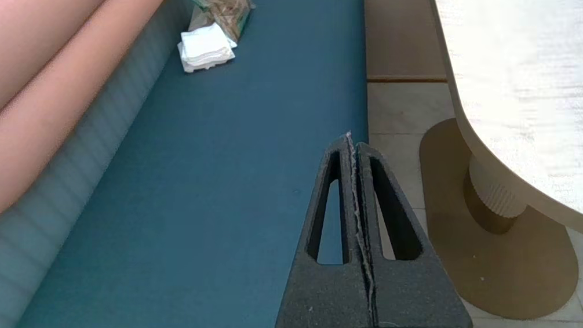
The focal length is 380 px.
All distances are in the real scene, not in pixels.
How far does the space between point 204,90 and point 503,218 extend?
858mm

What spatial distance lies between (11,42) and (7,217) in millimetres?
266

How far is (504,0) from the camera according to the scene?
47.8 centimetres

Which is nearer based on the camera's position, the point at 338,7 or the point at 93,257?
the point at 93,257

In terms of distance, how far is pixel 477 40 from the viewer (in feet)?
1.388

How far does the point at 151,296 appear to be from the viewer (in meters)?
0.600

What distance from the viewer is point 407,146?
1403 mm

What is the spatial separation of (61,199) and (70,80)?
0.707ft

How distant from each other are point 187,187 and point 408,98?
3.748ft

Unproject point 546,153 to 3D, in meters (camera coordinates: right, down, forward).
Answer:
(0.215, -0.009, 0.303)

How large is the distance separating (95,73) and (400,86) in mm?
1270

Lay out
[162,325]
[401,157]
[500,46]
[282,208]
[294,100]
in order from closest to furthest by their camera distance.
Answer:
[500,46], [162,325], [282,208], [294,100], [401,157]

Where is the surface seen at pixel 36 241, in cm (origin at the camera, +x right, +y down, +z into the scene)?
(-42.9, 13.1, 65.7)

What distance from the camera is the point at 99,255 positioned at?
2.180 ft

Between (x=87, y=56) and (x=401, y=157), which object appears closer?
(x=87, y=56)

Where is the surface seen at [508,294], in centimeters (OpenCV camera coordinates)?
(57.8, 34.7, 96.0)

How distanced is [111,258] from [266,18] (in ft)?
2.630

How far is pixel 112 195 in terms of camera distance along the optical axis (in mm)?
750

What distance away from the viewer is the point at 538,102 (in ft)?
1.133

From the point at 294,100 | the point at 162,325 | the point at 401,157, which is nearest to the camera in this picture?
the point at 162,325

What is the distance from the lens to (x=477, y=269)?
101.0cm

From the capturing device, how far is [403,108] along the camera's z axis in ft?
5.077

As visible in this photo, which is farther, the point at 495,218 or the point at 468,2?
the point at 495,218
